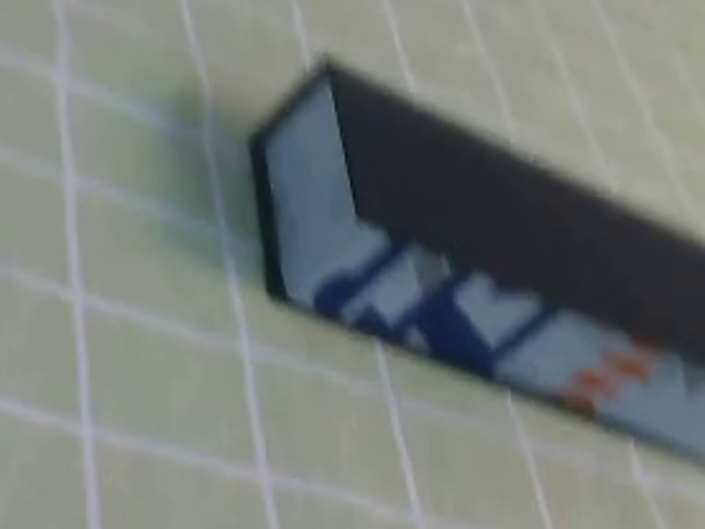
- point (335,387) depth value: 37.3 cm
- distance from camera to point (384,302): 39.3 cm
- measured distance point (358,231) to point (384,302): 2.6 cm
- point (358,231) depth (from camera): 37.4 cm
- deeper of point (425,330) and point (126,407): point (425,330)
